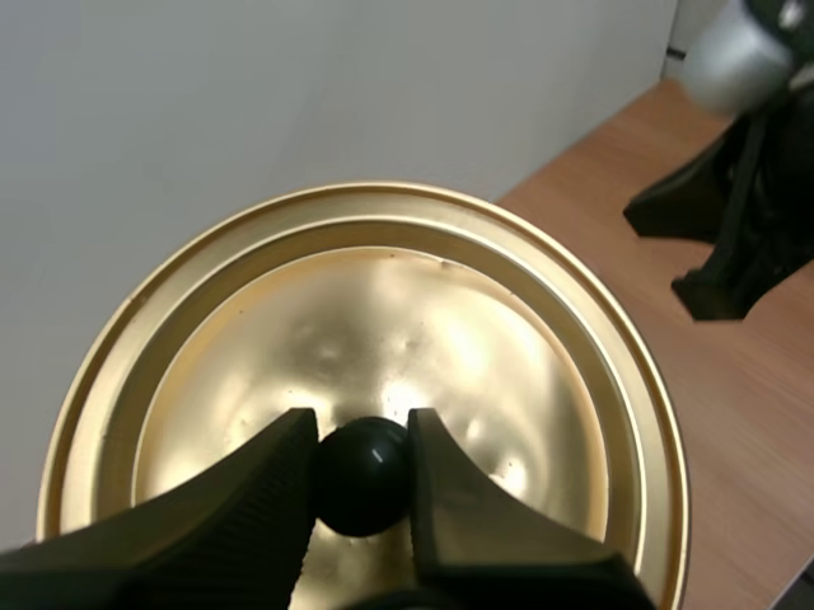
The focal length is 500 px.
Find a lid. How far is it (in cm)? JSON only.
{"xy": [349, 301], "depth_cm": 15.6}
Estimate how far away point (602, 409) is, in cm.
14.1
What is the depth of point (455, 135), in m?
0.506
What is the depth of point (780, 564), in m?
0.370
